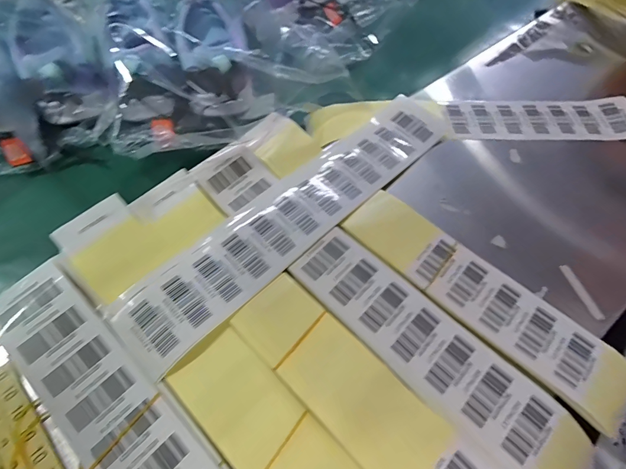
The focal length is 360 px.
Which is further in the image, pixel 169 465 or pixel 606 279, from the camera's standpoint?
pixel 606 279

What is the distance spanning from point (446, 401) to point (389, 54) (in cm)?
52.9

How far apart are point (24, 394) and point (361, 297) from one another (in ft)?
0.722

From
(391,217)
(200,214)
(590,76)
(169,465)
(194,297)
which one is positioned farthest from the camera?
(590,76)

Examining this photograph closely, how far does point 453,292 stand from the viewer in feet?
0.882

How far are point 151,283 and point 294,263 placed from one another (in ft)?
0.324

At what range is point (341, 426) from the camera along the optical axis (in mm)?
212

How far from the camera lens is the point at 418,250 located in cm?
28.2

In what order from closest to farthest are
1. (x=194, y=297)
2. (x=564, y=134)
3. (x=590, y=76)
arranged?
(x=194, y=297)
(x=564, y=134)
(x=590, y=76)

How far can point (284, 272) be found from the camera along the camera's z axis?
25.3 cm

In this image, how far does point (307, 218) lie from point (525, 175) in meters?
0.205

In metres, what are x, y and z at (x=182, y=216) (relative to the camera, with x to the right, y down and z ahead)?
(-0.098, -0.013, 0.261)

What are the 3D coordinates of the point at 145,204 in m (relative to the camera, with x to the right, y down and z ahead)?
(-0.123, -0.022, 0.254)

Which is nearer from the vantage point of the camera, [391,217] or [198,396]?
[198,396]

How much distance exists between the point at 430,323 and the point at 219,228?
0.161 metres

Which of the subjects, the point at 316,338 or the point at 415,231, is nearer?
the point at 316,338

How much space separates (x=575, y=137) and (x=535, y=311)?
0.643 feet

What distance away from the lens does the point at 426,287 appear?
0.267m

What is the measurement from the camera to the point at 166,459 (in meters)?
0.192

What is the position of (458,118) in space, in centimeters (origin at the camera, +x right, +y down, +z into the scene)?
(13.8, -11.2, 36.7)

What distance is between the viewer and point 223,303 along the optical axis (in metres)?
0.233

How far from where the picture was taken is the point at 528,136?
14.28 inches

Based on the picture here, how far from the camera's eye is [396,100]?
36.1 centimetres
